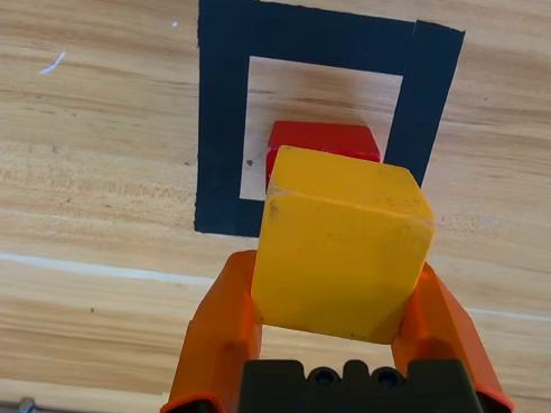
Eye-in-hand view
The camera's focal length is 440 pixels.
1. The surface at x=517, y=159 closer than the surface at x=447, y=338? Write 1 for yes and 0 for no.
0
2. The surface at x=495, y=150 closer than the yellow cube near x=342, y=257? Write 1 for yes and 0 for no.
0
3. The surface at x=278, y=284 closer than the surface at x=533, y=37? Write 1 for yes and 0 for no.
1
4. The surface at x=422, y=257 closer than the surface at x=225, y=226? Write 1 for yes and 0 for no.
1
